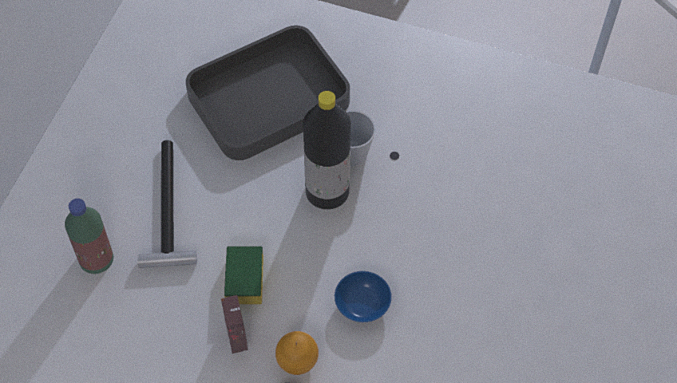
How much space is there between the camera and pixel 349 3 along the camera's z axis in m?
3.40

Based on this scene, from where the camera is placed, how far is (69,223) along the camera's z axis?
2048 millimetres

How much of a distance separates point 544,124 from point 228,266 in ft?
2.39

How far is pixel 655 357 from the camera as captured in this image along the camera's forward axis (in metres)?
2.08

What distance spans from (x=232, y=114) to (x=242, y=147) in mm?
123

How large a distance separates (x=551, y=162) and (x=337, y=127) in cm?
51.5

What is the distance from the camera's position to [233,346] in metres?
2.06

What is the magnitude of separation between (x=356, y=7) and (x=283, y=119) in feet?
3.68

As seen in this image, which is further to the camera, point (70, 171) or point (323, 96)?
point (70, 171)

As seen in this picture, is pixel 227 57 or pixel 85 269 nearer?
pixel 85 269

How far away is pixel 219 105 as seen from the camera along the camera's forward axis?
237.7 centimetres

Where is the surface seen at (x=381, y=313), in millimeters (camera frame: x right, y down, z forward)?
(79, 227, 2103)

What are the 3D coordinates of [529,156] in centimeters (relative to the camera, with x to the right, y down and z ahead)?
(39.0, -7.1, 231.7)

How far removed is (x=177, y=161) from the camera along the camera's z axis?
2.31 metres

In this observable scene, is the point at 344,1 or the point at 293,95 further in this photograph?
the point at 344,1

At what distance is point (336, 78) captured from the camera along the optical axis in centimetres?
239.4

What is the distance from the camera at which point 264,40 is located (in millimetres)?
2415
